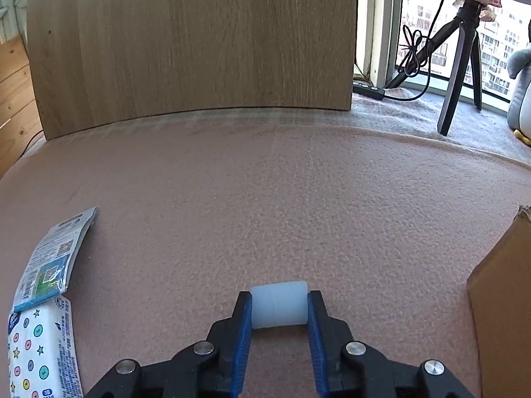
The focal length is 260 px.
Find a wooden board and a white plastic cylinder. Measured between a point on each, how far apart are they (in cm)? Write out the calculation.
Wooden board: at (147, 44), depth ≈ 23.2 cm
White plastic cylinder: at (281, 304), depth ≈ 11.9 cm
Gap in the image plane ≈ 31.8 cm
Depth gap = 23.2 - 11.9 = 11.3 cm
Total distance = √(gap in the image plane² + depth gap²) = √(31.8² + 11.3²) = 33.7 cm
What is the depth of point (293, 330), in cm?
12.0
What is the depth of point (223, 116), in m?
0.272
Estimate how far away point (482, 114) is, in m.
0.297
